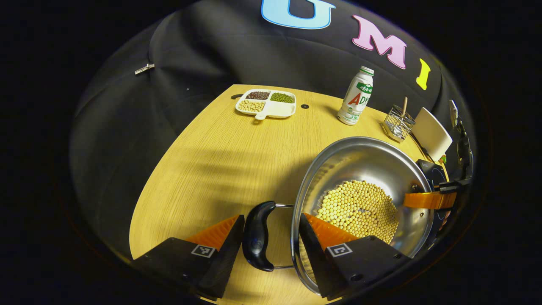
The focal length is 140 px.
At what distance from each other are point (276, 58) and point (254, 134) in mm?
432

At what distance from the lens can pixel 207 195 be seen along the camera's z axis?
184 mm

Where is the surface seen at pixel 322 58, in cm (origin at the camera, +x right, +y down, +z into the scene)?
(22.3, -47.2, 41.0)

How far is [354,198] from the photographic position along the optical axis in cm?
18.4

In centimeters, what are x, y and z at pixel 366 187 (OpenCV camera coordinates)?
(17.5, 6.7, 19.8)

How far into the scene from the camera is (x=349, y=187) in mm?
199

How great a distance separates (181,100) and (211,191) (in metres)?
0.604

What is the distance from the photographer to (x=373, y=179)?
7.98 inches

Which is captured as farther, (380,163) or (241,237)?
(380,163)

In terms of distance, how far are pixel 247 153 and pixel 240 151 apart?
1.6cm

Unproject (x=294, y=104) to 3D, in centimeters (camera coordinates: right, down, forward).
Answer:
(6.8, -16.4, 35.7)

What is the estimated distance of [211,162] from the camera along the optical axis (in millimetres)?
228

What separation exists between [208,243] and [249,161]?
6.87 inches

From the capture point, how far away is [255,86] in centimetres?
49.5

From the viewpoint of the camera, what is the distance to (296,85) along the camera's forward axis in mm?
534

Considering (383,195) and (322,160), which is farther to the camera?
(383,195)

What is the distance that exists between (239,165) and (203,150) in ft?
0.289

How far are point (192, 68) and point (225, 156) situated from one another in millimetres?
543

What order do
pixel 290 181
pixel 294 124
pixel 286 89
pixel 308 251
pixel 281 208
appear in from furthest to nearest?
pixel 286 89
pixel 294 124
pixel 290 181
pixel 281 208
pixel 308 251

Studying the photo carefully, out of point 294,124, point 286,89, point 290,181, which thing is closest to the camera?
point 290,181

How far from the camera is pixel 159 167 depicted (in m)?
0.205

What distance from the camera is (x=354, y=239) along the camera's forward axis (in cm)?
7.0

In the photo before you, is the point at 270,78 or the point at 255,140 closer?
the point at 255,140
